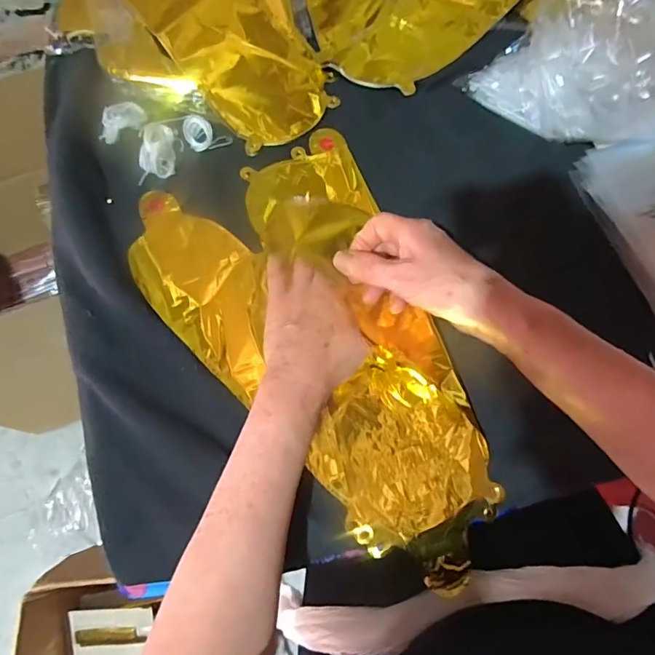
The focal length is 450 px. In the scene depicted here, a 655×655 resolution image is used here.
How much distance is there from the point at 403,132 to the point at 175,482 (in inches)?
16.66

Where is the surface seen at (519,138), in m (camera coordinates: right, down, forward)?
(0.202, -0.199, 0.478)

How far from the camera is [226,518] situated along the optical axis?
30.5 centimetres

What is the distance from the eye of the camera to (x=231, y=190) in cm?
48.8

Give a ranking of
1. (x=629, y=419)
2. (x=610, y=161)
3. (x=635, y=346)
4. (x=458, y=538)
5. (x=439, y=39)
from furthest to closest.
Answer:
(x=439, y=39)
(x=610, y=161)
(x=635, y=346)
(x=458, y=538)
(x=629, y=419)

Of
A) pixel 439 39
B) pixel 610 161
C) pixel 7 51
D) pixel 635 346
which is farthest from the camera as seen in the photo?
pixel 7 51

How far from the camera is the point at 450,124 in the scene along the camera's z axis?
1.635 feet

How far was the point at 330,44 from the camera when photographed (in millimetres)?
527

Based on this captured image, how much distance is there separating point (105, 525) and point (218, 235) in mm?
280

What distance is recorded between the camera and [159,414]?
0.397m

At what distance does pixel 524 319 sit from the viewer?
0.303 meters

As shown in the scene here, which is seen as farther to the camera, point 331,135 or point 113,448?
point 331,135

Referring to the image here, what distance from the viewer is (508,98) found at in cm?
48.2

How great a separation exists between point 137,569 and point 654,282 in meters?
0.510

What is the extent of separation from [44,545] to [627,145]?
1.290m

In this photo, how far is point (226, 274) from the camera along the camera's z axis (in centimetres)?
44.8

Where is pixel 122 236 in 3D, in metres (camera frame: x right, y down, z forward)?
(-0.209, -0.093, 0.463)

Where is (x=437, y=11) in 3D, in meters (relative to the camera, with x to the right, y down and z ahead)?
(0.133, -0.381, 0.546)

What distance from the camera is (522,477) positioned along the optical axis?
1.273ft

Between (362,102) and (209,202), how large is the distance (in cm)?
20.7

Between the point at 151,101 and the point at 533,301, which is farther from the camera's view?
the point at 151,101

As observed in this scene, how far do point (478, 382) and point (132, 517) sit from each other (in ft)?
1.037

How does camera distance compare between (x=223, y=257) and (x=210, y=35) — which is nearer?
(x=223, y=257)
